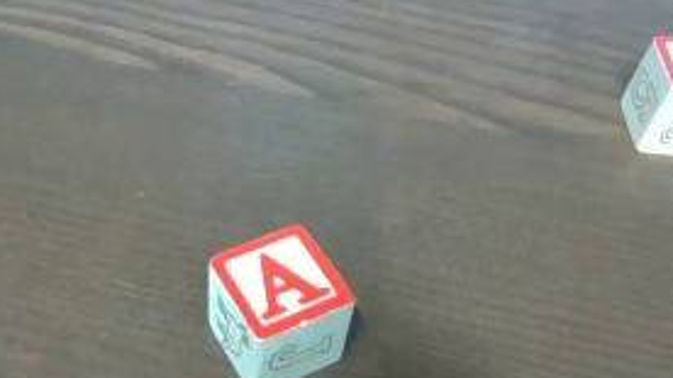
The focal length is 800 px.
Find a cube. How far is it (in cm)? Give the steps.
Location: (279, 296)
Edge pixels: (252, 241), (309, 374)
Apparent size = sqrt((309 - 252)**2 + (374 - 241)**2) = 145 px
Actual size ~ 4.0 cm
Distance = focal length * actual size / apparent size = 800 * 4.0 / 145 = 22.1 cm
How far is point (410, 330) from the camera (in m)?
0.241
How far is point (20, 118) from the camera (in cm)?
28.1
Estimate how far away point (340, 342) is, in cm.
22.2
